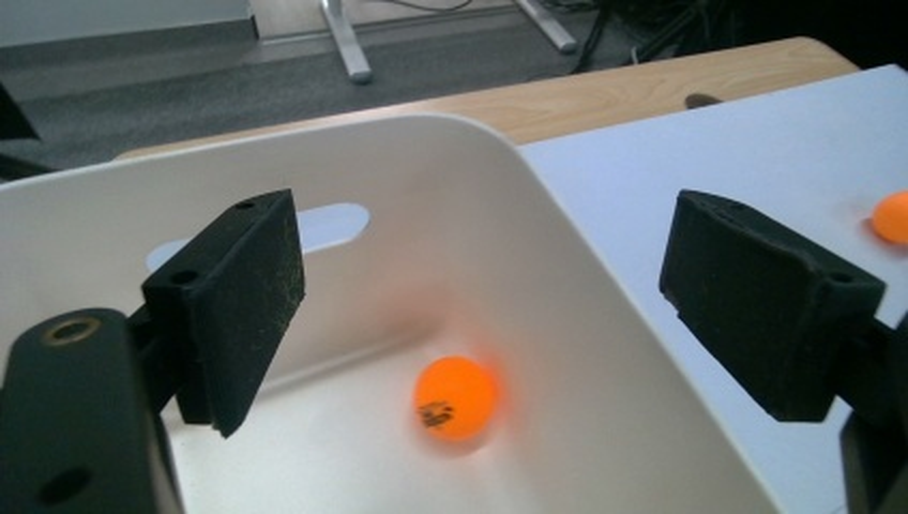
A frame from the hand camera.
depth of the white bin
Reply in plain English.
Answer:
Roughly 14.1cm.
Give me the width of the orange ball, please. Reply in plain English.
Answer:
About 3.9cm across.
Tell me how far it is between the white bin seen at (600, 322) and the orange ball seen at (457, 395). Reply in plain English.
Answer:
approx 10.7cm
